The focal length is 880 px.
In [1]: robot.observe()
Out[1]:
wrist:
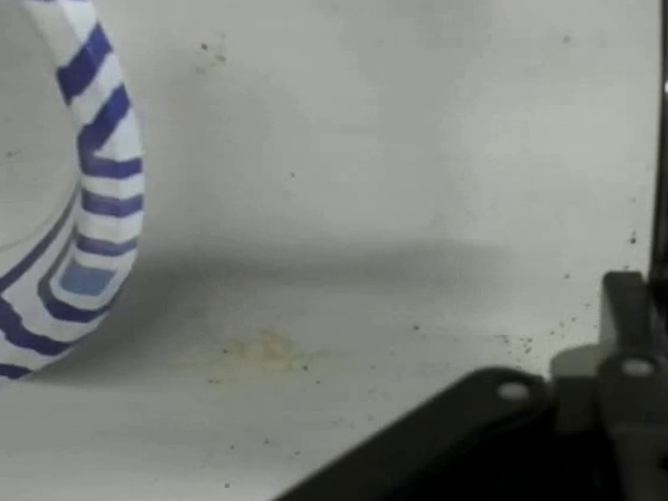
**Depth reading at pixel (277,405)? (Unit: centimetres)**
About 26.7 centimeters

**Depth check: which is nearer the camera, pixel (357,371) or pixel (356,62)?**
Pixel (356,62)

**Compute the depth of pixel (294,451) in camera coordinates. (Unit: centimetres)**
About 27.5 centimeters

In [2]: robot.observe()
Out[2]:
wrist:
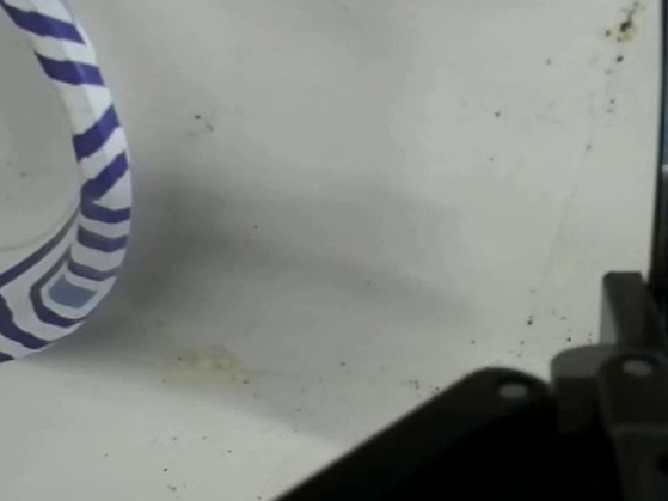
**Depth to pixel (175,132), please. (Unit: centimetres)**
About 26.3 centimeters

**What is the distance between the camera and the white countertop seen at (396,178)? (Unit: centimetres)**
About 24.9 centimeters

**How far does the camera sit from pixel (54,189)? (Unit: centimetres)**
About 28.2 centimeters

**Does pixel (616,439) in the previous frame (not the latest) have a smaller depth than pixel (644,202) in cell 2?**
Yep

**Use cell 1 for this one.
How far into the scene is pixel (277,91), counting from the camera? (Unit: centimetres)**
About 21.4 centimeters

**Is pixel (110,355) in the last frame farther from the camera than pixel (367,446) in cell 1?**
Yep

